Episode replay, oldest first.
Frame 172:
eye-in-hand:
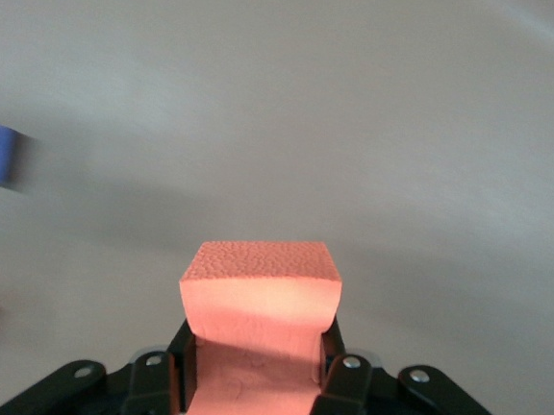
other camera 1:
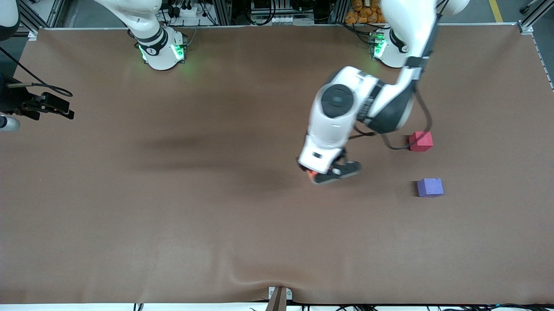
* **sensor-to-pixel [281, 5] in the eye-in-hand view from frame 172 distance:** 0.368 m
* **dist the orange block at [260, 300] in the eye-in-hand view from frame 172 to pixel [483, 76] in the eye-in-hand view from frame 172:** 0.355 m
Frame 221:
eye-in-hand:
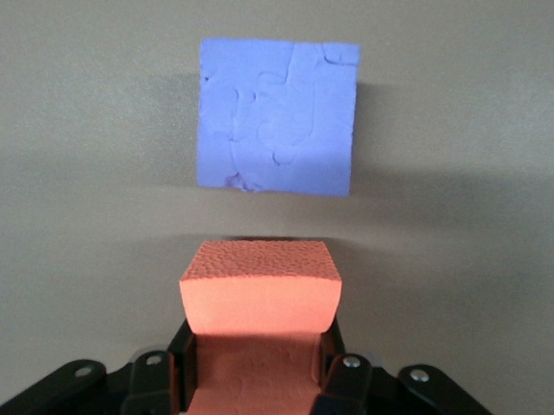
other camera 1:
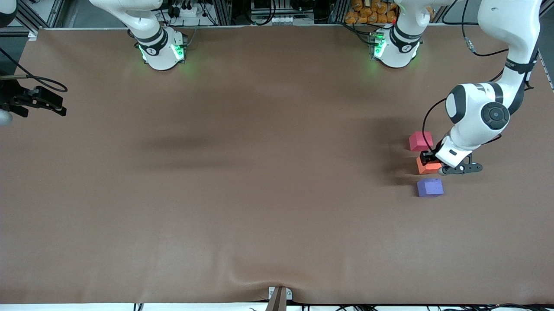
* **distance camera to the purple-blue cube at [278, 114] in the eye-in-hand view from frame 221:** 0.145 m
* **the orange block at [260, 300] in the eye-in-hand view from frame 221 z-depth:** 0.140 m
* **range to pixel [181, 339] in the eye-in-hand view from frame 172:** 0.133 m
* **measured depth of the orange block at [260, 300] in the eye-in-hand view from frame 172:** 0.138 m
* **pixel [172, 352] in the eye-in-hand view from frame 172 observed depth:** 0.124 m
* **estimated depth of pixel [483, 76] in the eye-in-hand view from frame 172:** 0.367 m
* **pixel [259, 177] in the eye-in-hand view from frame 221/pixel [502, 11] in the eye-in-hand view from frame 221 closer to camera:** pixel [259, 177] in the eye-in-hand view from frame 221
